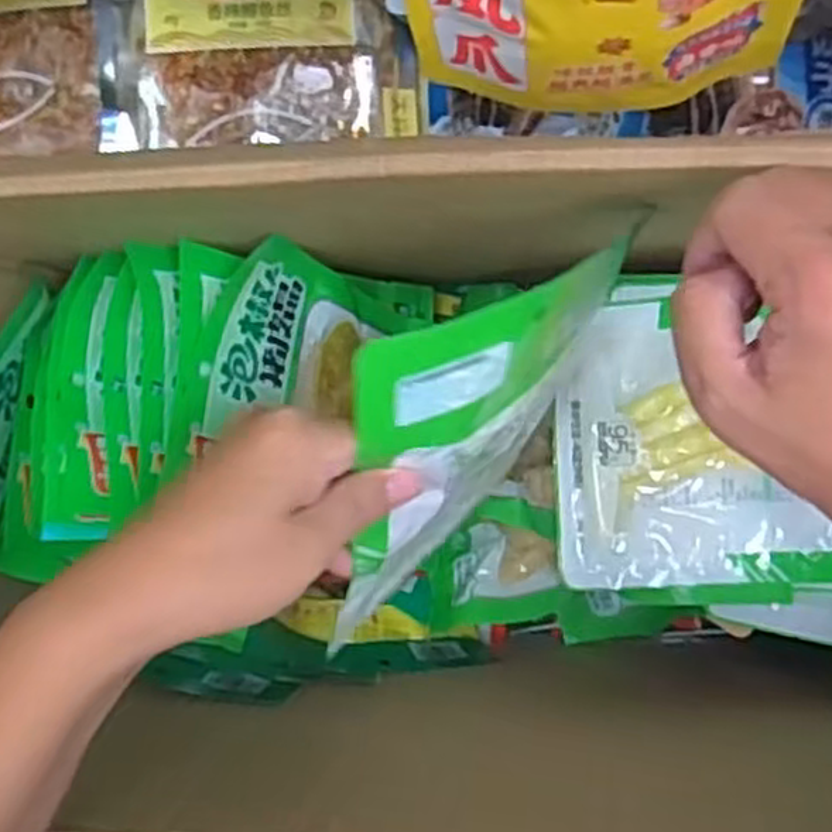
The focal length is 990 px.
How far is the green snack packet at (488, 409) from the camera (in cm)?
44.0
